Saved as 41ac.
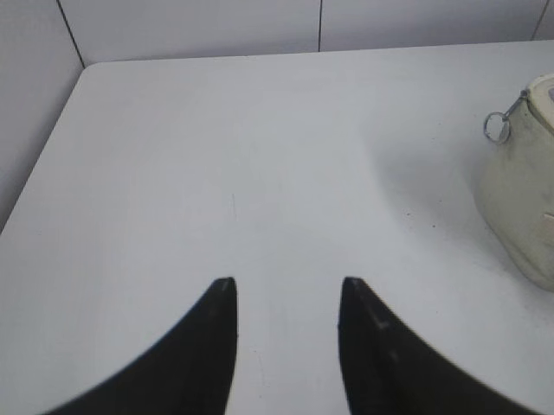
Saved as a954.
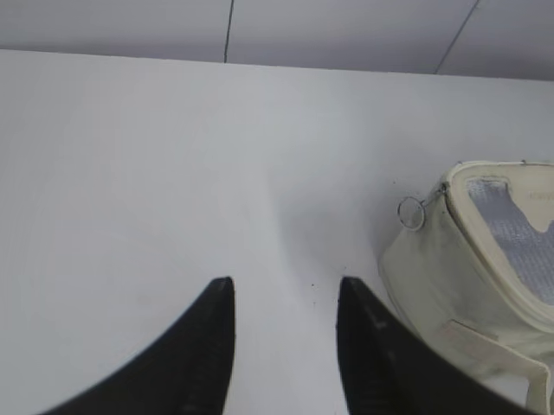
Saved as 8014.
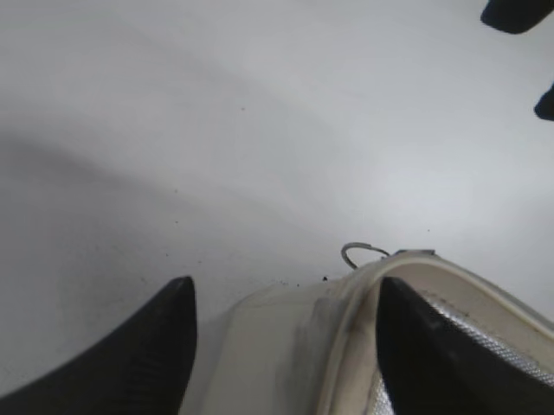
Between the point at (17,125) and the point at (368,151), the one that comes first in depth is the point at (17,125).
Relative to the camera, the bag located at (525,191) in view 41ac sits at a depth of 0.371 m.
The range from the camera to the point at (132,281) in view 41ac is 0.409 m.
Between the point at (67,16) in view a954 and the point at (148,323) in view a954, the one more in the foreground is the point at (148,323) in view a954.
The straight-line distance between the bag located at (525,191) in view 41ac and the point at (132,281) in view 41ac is 0.364 m.
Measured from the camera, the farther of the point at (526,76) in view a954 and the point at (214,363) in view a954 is the point at (526,76) in view a954.
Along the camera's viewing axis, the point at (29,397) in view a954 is 0.317 m out.
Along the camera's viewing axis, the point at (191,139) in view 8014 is 0.281 m out.
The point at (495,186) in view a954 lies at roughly 0.350 m from the camera.
